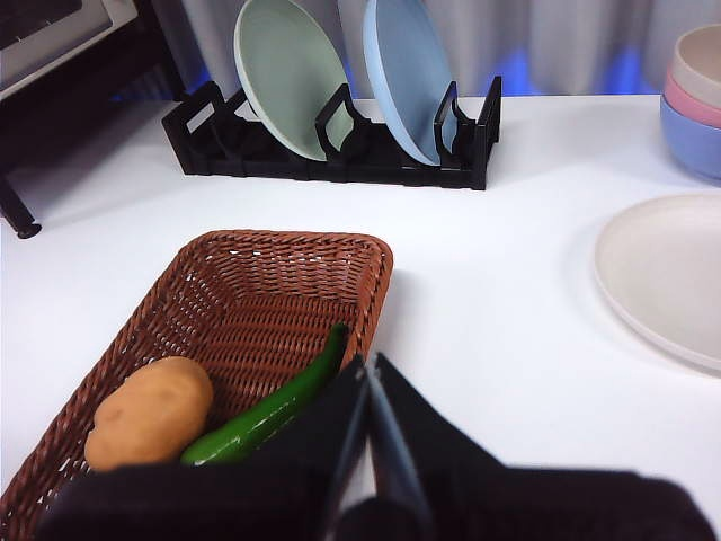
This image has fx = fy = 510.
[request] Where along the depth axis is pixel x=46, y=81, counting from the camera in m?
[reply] 0.685
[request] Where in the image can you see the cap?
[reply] Not in the image.
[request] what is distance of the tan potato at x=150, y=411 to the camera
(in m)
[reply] 0.334
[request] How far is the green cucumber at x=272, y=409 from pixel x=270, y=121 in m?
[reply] 0.360
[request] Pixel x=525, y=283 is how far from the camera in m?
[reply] 0.470
